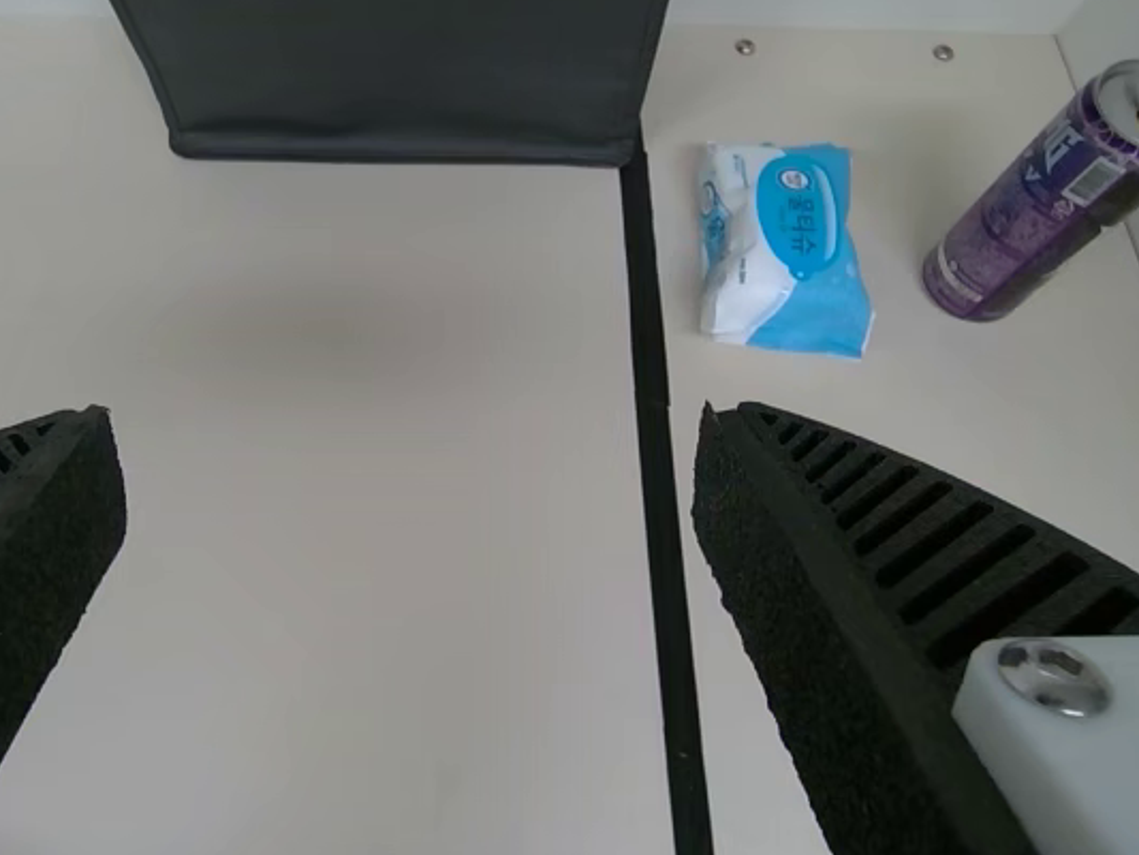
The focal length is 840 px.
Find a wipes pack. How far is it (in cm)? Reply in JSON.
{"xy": [785, 251], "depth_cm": 45.3}
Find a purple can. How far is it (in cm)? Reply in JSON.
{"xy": [1048, 195], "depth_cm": 40.3}
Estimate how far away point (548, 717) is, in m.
0.40
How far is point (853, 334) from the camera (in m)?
0.45
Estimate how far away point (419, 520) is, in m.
0.44
